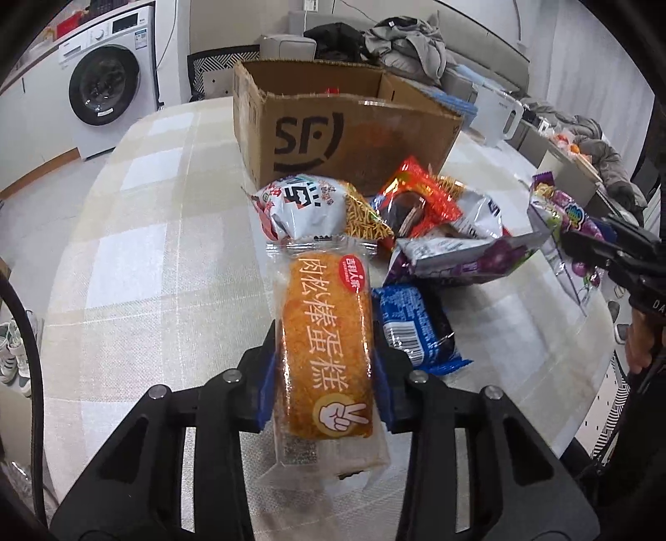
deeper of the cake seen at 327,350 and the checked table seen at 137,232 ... The checked table
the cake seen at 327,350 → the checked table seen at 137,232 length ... 10.3 inches
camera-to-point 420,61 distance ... 64.2 inches
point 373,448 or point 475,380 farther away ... Point 475,380
